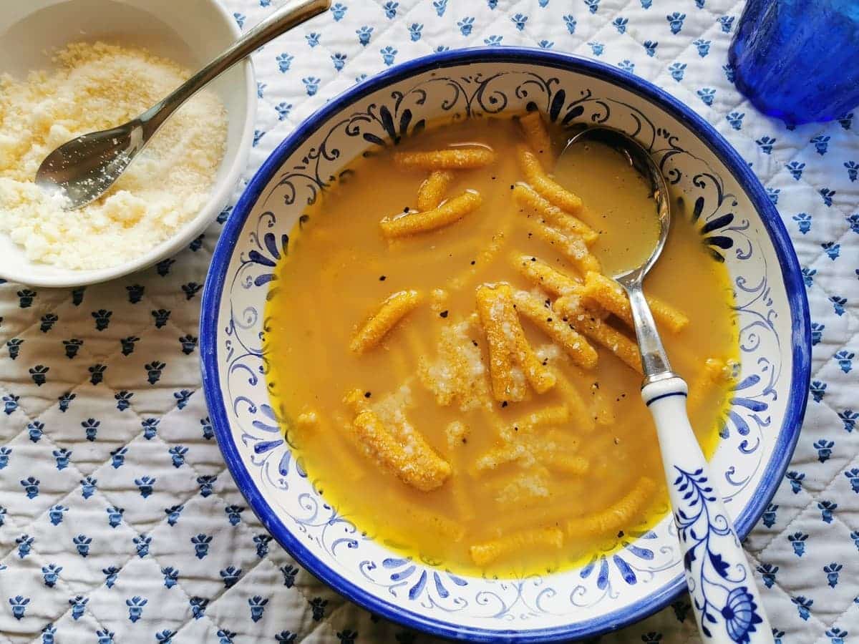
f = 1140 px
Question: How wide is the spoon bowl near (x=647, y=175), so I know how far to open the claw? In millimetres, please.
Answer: 39 mm.

